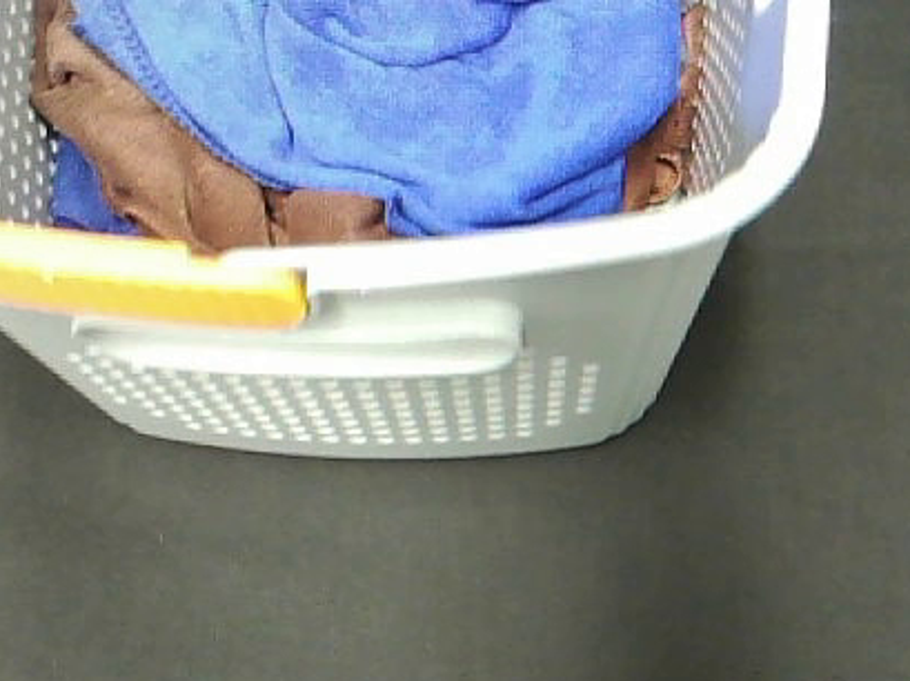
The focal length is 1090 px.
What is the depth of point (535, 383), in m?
0.343
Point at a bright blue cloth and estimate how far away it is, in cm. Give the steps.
Pixel: (468, 112)
Opposite edges: (174, 117), (659, 117)
Size in pixels = 659 − 174 = 485 px
Actual size ≈ 17.7 cm
Distance from the camera = focal length × actual size ÷ size in pixels = 1090 × 17.7 ÷ 485 = 39.8 cm
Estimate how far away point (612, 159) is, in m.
0.404
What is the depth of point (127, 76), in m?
0.401
